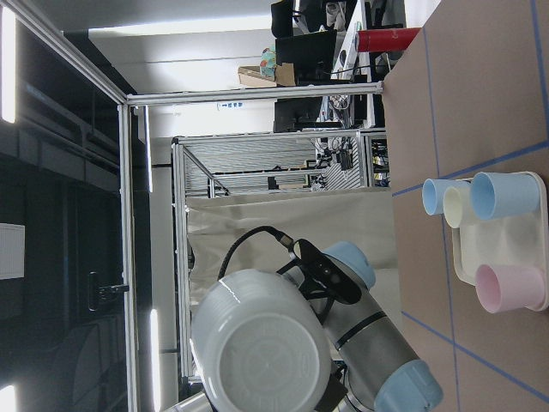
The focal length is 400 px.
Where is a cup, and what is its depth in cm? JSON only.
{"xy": [506, 287], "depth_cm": 58.8}
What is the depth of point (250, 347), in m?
0.30
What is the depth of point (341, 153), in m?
2.23
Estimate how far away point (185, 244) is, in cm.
194.5
